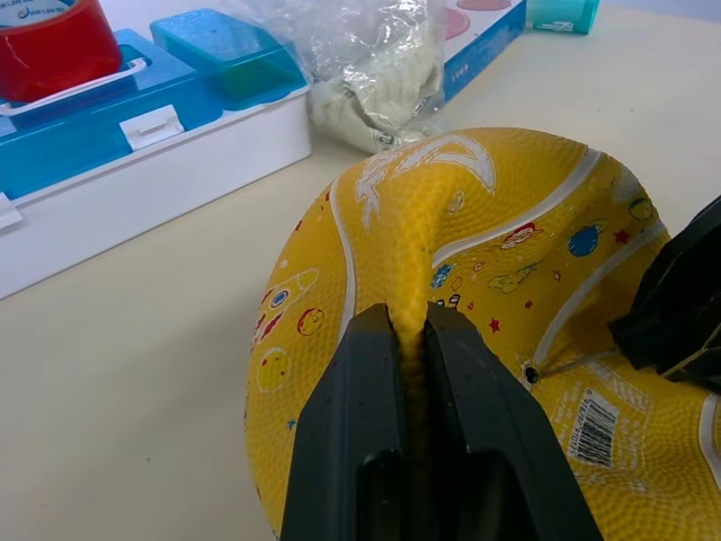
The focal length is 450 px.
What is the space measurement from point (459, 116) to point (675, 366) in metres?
0.33

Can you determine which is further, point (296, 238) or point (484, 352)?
point (296, 238)

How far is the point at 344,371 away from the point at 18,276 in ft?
1.06

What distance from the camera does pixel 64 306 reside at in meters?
0.30

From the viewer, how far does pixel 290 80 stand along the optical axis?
1.151 feet

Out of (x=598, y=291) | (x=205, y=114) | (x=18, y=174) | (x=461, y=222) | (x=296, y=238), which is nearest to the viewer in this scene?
(x=461, y=222)

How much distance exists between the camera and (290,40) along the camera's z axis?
353 mm

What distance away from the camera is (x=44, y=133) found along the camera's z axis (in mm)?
270

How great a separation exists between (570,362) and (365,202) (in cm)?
11.2

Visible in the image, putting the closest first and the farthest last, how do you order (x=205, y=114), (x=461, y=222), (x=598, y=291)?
(x=461, y=222) < (x=598, y=291) < (x=205, y=114)

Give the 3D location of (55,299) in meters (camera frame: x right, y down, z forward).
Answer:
(-0.212, 0.019, 0.304)

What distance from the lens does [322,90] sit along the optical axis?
1.171ft

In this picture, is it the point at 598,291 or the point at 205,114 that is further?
the point at 205,114

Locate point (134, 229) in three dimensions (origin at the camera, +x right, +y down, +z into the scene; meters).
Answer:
(-0.170, -0.032, 0.330)

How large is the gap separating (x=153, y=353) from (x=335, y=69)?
0.820 ft

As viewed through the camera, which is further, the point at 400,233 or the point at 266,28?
the point at 266,28

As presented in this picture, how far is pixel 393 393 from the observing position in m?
0.06

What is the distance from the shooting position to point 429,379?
0.247 feet

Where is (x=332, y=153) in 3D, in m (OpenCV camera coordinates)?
(-0.026, -0.107, 0.399)

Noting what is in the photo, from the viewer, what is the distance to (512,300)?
0.16 metres

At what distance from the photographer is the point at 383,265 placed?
0.303 feet

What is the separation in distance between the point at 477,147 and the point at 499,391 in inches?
3.02

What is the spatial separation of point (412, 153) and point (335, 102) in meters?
0.27
